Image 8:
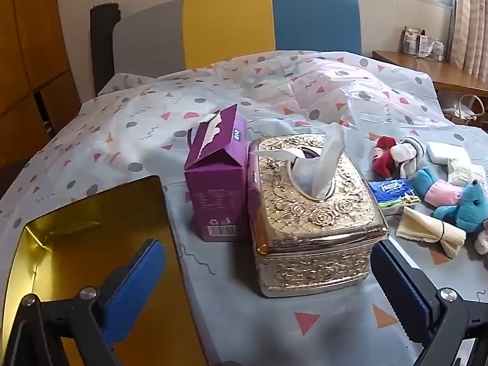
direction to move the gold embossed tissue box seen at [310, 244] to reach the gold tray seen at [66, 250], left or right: left
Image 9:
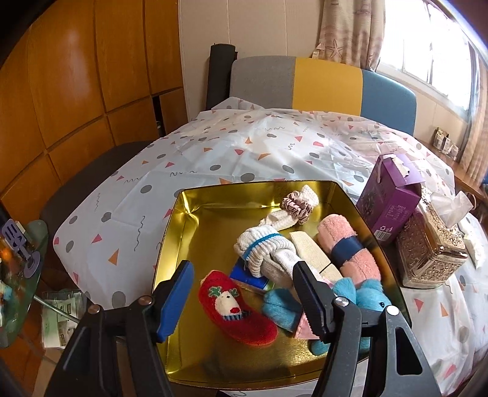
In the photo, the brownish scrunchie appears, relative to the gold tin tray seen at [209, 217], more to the right.
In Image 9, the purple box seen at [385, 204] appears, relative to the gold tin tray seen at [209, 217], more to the right.
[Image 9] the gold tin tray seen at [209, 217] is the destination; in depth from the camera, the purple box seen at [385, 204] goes farther
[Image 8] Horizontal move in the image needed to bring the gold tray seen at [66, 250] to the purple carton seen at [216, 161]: right.
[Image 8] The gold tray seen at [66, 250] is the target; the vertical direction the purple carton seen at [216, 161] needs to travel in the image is down.
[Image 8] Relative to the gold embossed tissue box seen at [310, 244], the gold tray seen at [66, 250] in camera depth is farther.
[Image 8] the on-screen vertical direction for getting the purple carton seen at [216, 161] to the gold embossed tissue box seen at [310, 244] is down
